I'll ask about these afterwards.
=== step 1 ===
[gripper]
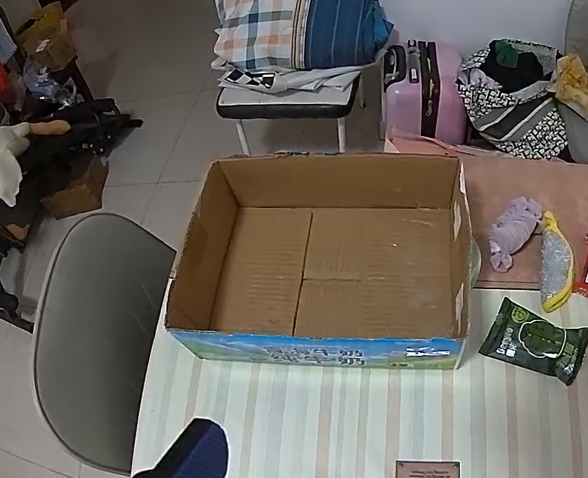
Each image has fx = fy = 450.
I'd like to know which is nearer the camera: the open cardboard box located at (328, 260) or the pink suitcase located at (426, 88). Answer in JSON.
{"value": "open cardboard box"}
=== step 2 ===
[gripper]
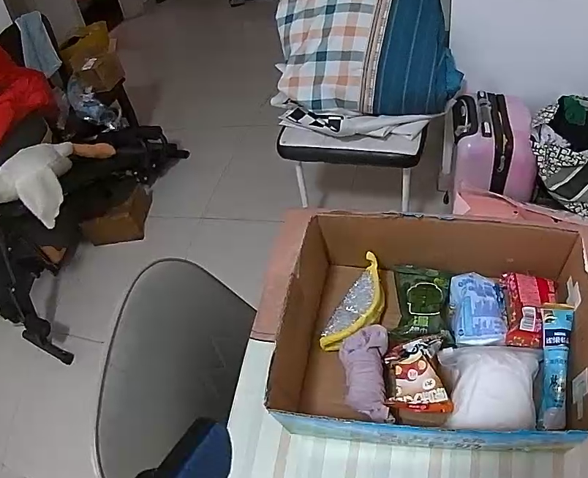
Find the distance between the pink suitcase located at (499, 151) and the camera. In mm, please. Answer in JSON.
{"value_mm": 1103}
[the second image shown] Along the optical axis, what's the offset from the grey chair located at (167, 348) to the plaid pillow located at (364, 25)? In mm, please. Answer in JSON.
{"value_mm": 620}
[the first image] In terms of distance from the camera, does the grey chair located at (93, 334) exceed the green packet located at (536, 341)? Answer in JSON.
{"value": true}
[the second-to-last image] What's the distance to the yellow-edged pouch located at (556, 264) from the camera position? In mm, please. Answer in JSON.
{"value_mm": 480}
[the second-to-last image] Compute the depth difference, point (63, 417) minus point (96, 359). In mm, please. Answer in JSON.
{"value_mm": -74}
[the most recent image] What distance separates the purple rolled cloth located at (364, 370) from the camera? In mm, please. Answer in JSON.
{"value_mm": 488}
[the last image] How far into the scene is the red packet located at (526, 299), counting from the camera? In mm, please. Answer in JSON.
{"value_mm": 497}
